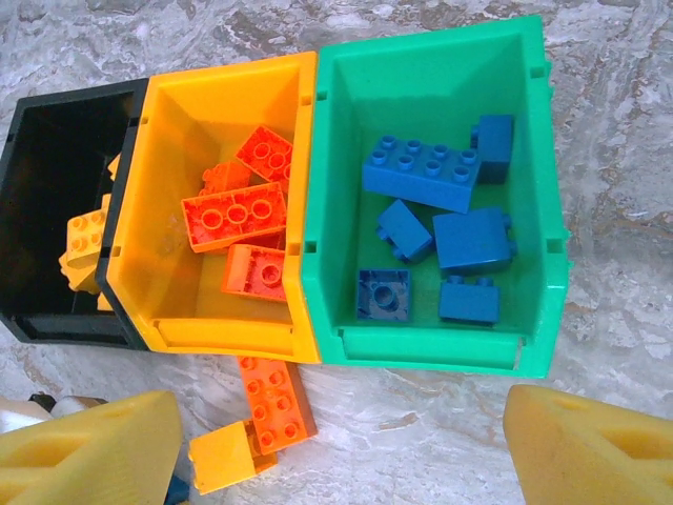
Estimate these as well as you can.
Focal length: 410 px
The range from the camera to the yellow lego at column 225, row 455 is 9.5 inches.
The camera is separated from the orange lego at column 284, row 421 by 9.8 inches.
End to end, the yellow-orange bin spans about 7.1 inches.
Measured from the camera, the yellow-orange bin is 11.3 inches away.
